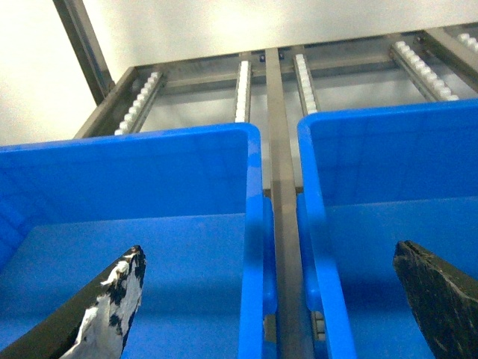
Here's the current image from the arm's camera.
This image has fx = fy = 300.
Along the gripper's axis, how far is the shallow blue plastic tray at pixel [390, 172] ahead of the jaws?
A. 28 cm
B. 16 cm
-> A. 28 cm
To grab the shallow blue plastic tray at pixel [390, 172], do I steer left or right?
A. right
B. left
-> A. right
